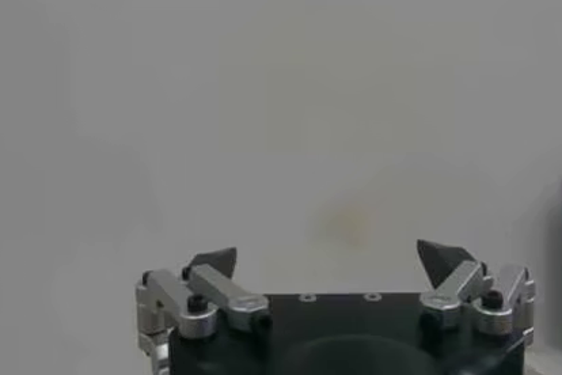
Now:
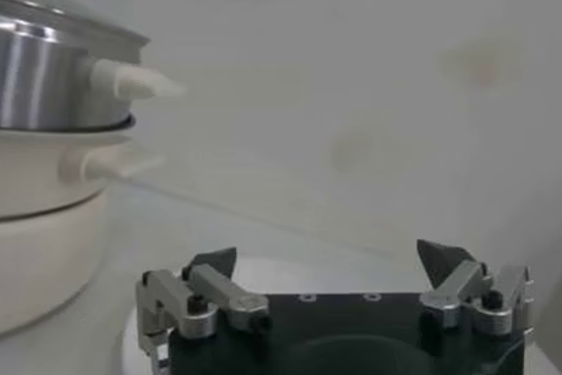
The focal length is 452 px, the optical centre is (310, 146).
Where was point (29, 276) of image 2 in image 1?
out of view
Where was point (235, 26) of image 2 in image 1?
[82, 236]
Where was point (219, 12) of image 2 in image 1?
[62, 225]
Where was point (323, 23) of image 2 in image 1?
[176, 216]
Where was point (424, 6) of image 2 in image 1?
[272, 181]
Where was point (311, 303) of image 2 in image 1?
on the gripper
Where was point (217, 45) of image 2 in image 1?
[65, 260]
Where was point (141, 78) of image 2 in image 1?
out of view
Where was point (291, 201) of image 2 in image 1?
out of view
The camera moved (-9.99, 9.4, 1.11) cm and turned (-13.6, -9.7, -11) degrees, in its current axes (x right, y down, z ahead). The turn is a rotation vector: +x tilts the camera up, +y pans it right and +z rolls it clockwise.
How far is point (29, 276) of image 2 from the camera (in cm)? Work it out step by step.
In image 1: out of view, so can't triangulate
Depth ≈ 30.3 cm
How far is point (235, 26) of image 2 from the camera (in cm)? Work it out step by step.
In image 1: (82, 236)
Lens distortion: small
Without the rotation = (82, 236) rotated by (13.6, 9.7, 11) degrees = (171, 91)
Disparity in y = 91 - 26 = 65 px
Pixels from centre = 91 - 146 = -55 px
Depth = (focal length * move down - pixels from centre * move ahead) / disparity = (452 * 9.4 - (-55) * 1.11) / 65 = (4248.8 - (-61.05)) / 65 = 4309.85 / 65 = 66.3 cm
